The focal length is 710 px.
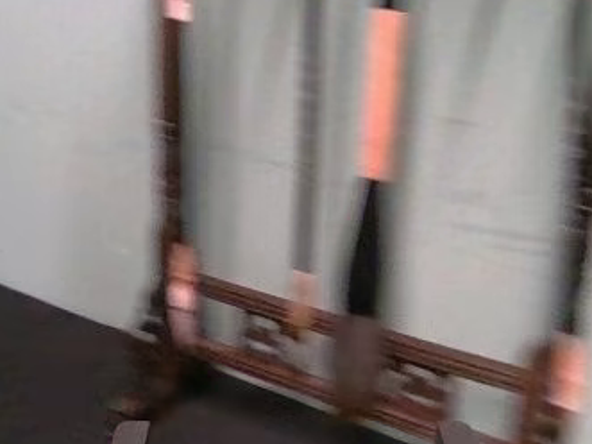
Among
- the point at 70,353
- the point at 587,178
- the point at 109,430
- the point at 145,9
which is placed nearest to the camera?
the point at 587,178

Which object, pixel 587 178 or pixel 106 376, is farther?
pixel 106 376

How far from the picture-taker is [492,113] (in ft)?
1.275

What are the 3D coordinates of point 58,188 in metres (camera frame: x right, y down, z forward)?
(-0.209, -0.029, 0.607)

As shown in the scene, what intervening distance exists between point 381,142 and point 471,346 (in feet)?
0.509

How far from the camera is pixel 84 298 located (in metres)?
0.622

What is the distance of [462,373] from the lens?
0.375 metres

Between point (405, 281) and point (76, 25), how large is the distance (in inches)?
12.86

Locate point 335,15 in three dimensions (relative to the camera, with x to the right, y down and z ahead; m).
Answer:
(0.023, -0.124, 0.424)

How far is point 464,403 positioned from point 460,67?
0.654 feet

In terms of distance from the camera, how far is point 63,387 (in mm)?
517

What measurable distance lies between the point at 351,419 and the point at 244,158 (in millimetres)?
193

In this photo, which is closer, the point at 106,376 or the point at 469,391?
the point at 469,391

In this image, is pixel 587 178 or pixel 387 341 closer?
pixel 587 178

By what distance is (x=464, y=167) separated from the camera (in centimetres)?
40.5

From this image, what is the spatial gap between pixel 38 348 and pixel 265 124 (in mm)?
272

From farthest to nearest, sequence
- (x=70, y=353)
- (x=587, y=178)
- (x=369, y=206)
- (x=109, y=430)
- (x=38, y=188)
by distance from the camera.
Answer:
(x=38, y=188) → (x=70, y=353) → (x=109, y=430) → (x=369, y=206) → (x=587, y=178)

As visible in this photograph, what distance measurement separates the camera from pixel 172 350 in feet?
1.543

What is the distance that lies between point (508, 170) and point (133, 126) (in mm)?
290

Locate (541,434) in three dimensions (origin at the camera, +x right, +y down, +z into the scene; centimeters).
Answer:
(11.9, 10.3, 34.7)

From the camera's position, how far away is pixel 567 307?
33.0cm

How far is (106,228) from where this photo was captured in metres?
0.586

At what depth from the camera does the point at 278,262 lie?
19.52 inches
